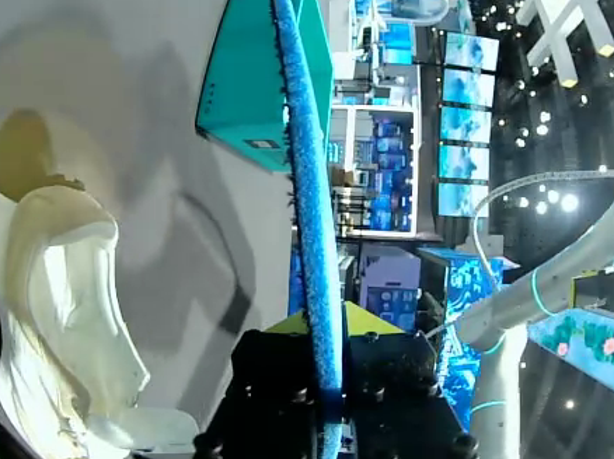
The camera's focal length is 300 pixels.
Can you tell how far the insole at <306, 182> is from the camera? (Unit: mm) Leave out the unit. 60
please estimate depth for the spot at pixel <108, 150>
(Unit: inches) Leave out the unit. 9.8
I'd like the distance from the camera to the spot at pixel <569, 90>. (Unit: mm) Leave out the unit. 3434
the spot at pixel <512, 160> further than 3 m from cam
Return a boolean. true
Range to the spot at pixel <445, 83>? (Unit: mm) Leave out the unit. 5931
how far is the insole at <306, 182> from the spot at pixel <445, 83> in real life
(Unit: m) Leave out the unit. 7.568
